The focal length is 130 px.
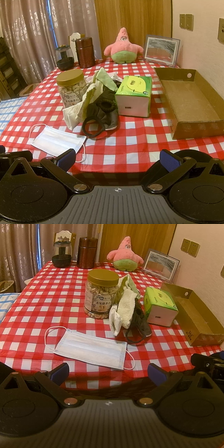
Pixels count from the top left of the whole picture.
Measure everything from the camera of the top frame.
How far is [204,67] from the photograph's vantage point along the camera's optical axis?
1.339 feet

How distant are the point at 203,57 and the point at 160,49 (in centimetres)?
30.0

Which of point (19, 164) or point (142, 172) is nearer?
point (19, 164)

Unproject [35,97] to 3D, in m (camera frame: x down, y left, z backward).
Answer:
(-0.081, 0.393, -0.579)

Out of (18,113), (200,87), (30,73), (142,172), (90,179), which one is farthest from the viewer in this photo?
(30,73)

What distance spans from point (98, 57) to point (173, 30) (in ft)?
1.918

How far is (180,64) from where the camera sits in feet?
2.178

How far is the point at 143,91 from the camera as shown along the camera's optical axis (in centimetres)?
34.2

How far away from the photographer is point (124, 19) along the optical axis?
0.678m

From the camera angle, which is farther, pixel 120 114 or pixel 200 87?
pixel 200 87

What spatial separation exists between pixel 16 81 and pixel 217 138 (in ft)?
8.883

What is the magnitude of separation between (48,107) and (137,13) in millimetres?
757

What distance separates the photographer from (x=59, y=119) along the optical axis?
427 mm

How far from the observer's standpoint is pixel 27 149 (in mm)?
326

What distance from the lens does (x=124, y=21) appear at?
68.7 cm

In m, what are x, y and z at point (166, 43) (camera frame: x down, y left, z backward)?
(-0.395, -0.303, -0.614)

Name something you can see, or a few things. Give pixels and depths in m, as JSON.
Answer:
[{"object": "worktop", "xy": [135, 137], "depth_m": 0.327}, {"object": "empty cardboard tray", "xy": [192, 103], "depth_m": 0.401}]

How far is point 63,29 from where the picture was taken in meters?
1.419
